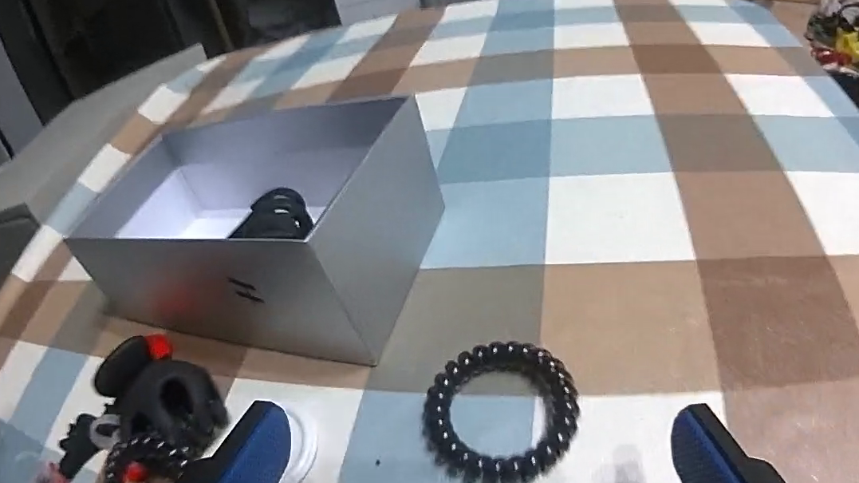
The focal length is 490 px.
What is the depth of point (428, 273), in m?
0.215
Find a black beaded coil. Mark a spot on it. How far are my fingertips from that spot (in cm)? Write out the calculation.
Where the fingertips would meet: pixel (488, 404), depth: about 12.9 cm
Black beaded coil: pixel (522, 358), depth: about 16.9 cm
Forward = object depth - fingertip depth = 16.9 - 12.9 = 4.0 cm
Right of the fingertips: about 1.2 cm
Down from the fingertips: about -0.6 cm
Straight-line distance = sqrt(forward^2 + right^2 + down^2) = sqrt(4.0^2 + 1.2^2 + (-0.6)^2) = 4.2 cm
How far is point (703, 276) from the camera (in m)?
0.186
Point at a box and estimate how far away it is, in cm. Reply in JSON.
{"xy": [154, 246], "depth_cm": 16.5}
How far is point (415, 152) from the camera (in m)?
0.207
